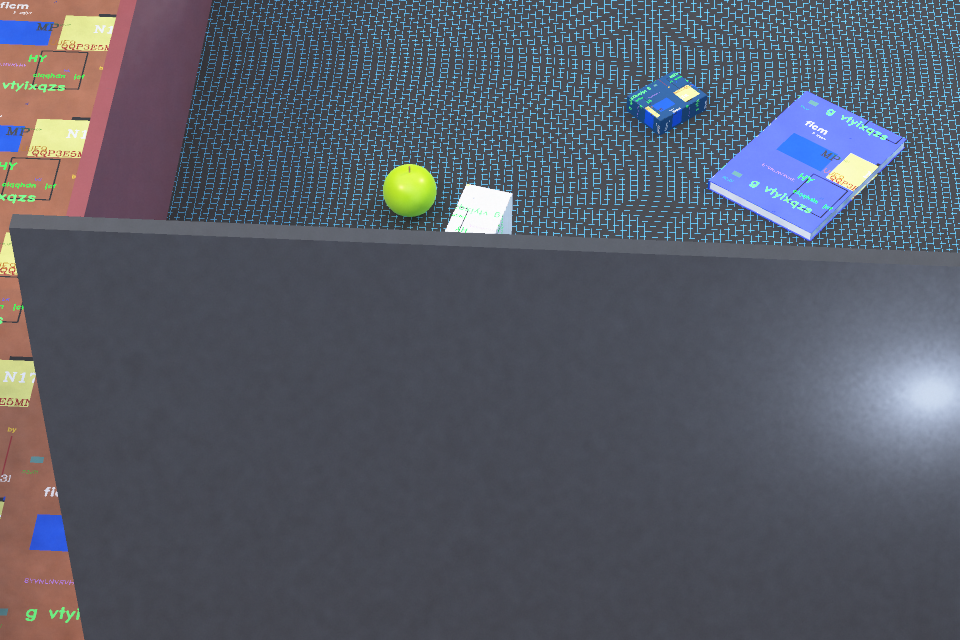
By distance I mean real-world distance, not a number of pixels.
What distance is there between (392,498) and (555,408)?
9.29 inches

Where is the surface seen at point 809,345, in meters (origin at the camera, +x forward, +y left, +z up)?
(2.427, -0.334, -0.026)

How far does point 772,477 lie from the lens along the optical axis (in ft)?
8.450

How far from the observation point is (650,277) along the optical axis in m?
2.370

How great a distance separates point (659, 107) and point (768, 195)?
0.216m

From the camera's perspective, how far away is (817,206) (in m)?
3.200

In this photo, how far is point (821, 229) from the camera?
319.1 centimetres

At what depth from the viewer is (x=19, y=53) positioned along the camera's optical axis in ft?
15.069

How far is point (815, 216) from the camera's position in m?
3.187

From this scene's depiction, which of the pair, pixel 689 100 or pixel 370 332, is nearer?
pixel 370 332

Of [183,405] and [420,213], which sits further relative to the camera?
[420,213]

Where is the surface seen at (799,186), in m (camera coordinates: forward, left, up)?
(3.228, -0.431, 0.180)

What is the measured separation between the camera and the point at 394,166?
3.273 m

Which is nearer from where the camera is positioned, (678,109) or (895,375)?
(895,375)

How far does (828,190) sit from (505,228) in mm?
492

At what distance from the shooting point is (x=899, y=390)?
2.468 m

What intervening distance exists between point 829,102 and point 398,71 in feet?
2.006
